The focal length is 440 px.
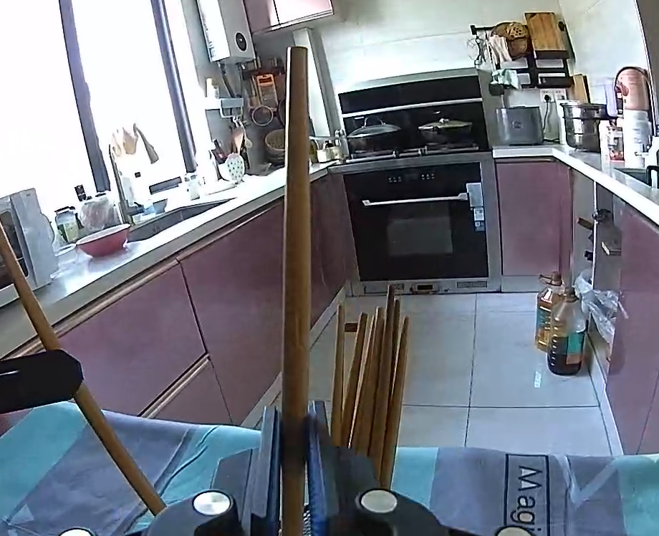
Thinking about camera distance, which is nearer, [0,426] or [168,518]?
[168,518]

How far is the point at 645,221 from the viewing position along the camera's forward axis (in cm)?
88.9

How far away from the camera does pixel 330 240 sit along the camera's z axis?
8.224ft

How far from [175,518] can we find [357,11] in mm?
3018

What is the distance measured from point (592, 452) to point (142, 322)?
1.41 m

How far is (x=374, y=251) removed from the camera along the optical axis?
250.7 centimetres

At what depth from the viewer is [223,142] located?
2.39 m

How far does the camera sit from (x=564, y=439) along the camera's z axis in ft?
4.06

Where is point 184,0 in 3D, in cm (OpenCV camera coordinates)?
(-78.7, -157.4, 210.7)

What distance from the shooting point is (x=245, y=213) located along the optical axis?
1.57 m

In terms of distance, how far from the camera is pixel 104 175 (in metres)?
1.75

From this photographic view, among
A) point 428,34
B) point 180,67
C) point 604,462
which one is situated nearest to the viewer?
point 604,462

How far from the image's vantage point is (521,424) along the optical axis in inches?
53.58

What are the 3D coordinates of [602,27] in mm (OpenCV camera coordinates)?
(1302, -1158, 1554)

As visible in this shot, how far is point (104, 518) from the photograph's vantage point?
330 millimetres

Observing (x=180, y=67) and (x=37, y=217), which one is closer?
(x=37, y=217)

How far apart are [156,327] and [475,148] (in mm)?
1862

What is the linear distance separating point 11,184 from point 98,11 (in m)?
1.06

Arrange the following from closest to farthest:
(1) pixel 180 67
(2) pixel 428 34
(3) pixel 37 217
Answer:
(3) pixel 37 217 < (1) pixel 180 67 < (2) pixel 428 34

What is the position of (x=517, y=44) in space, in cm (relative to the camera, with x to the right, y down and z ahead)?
(115.7, -136.8, 225.5)

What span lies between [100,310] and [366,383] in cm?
86.1

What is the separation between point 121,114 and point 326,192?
117.4 centimetres
